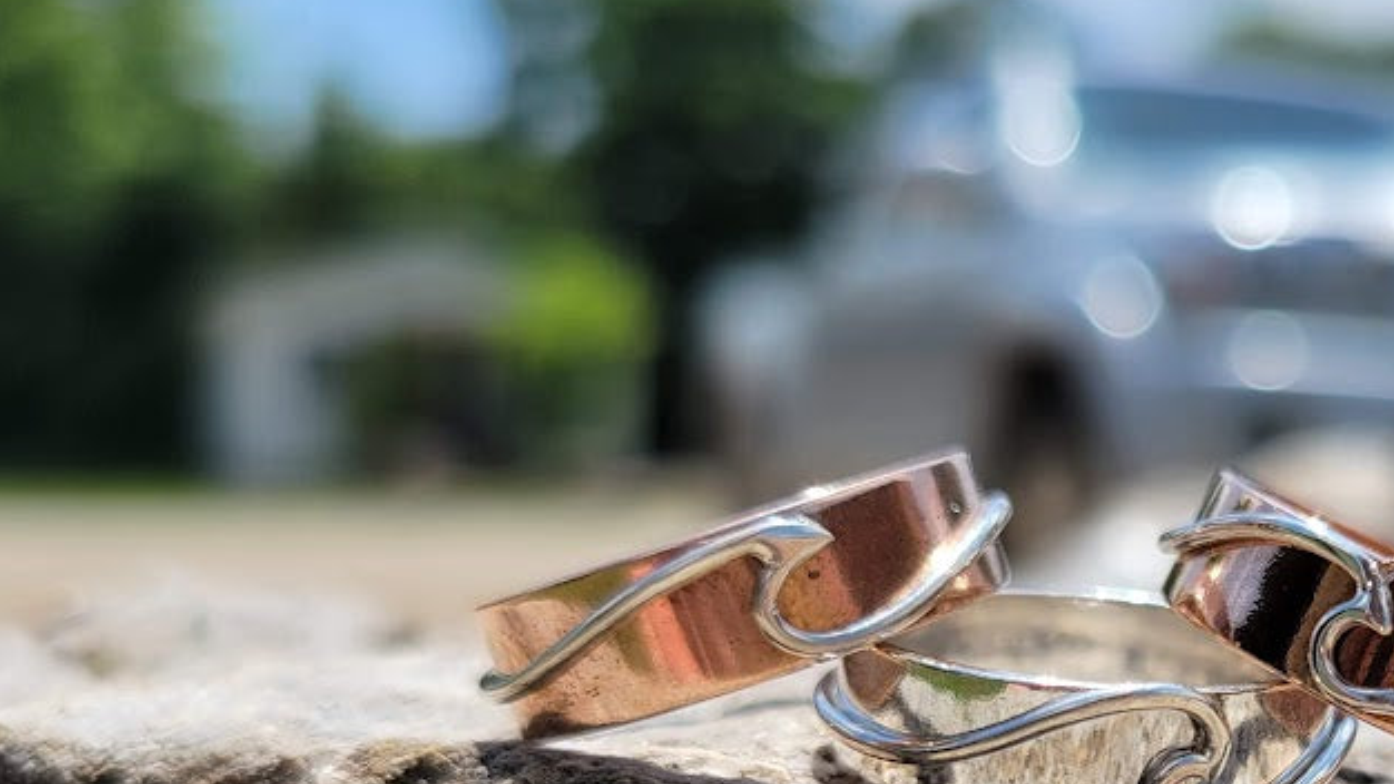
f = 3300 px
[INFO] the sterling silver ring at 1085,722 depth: 13 cm
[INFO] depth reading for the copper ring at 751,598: 13 cm
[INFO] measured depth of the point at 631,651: 13 cm
